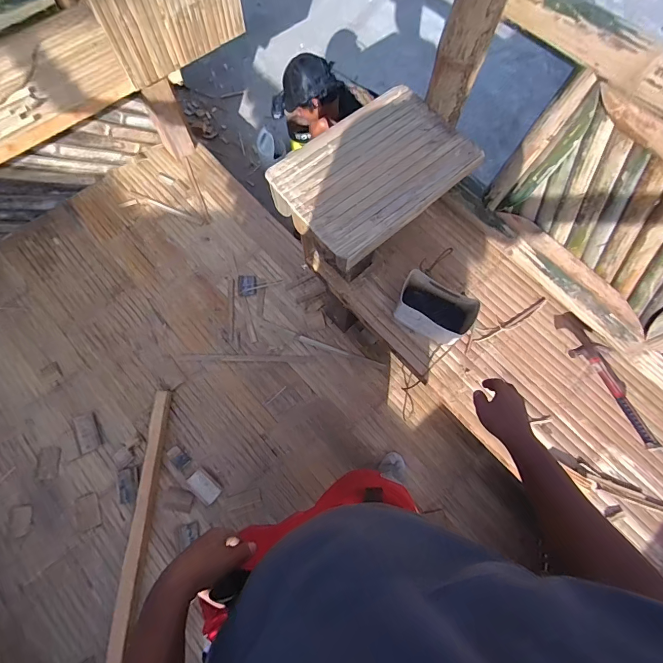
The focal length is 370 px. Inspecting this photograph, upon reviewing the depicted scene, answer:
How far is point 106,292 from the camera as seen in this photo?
5.025ft

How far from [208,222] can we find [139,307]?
1.530 feet

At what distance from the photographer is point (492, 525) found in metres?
1.281

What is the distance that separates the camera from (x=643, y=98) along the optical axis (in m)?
0.676

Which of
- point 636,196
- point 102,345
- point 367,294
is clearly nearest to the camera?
point 636,196

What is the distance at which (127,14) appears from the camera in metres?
1.124

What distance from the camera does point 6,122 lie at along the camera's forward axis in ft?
3.876

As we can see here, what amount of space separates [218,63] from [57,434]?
2254mm

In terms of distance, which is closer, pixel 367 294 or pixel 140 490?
pixel 367 294

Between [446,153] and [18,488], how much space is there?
170.6 cm

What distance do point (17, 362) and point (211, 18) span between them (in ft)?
4.786

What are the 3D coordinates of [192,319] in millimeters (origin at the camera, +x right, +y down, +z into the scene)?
(-563, -50, 1507)

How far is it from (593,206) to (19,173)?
1918mm

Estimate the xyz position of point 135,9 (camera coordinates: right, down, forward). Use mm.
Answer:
(-602, -985, 1129)

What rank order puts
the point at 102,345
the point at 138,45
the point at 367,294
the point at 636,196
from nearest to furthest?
the point at 636,196 < the point at 367,294 < the point at 138,45 < the point at 102,345

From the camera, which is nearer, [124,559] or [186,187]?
[124,559]

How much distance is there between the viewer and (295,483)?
1.316 meters

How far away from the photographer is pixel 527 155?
2.899 ft

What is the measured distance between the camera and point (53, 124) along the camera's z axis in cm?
124.8

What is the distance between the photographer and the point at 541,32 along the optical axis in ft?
2.356

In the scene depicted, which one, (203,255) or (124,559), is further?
(203,255)

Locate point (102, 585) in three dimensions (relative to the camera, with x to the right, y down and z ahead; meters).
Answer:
(-0.736, 0.815, 1.213)

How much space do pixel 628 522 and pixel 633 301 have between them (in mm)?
525
